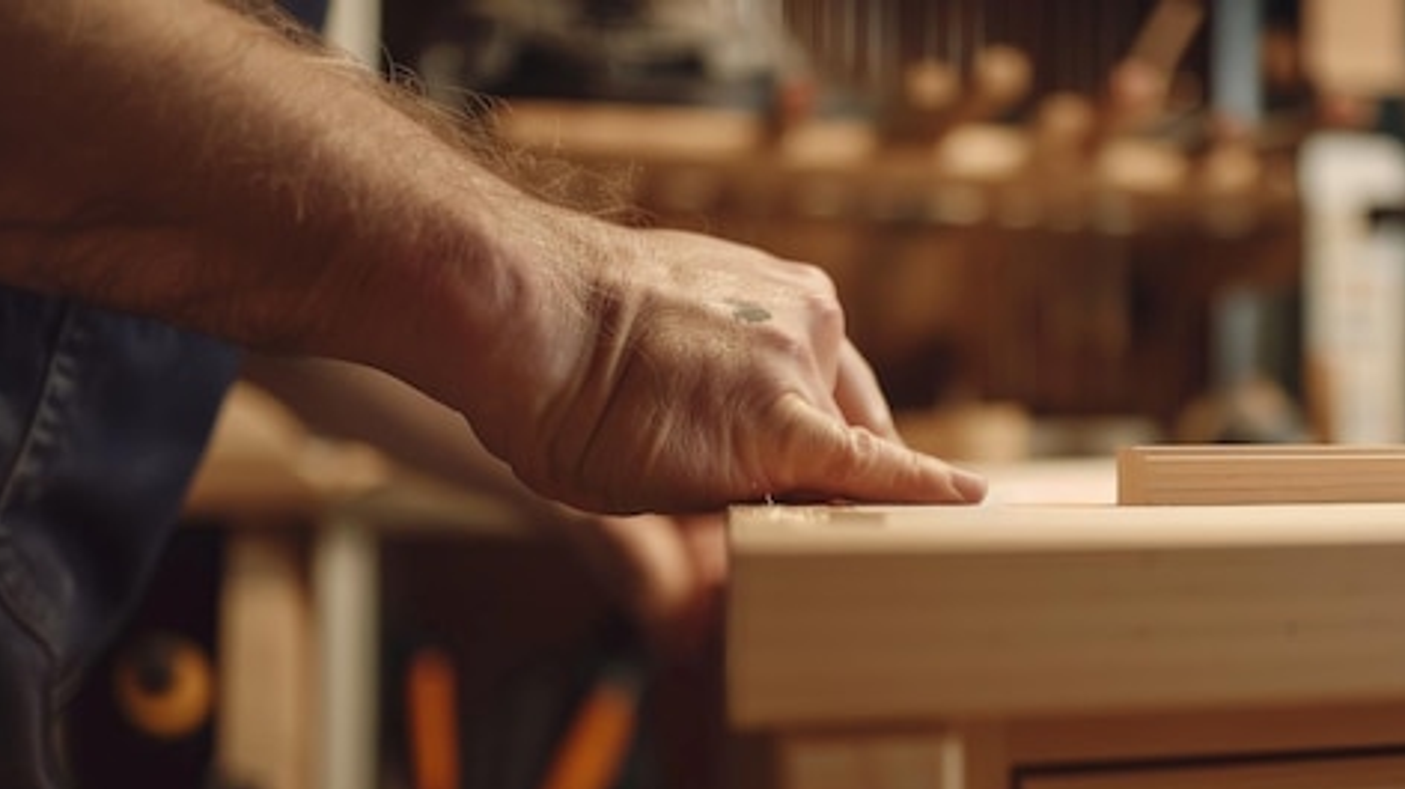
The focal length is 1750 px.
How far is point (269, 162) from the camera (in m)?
0.54
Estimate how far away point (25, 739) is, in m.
0.68
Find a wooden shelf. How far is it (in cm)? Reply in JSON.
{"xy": [906, 174], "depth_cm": 135.6}
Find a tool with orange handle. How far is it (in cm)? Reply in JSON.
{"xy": [433, 748], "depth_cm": 126.0}
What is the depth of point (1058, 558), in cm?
46.7
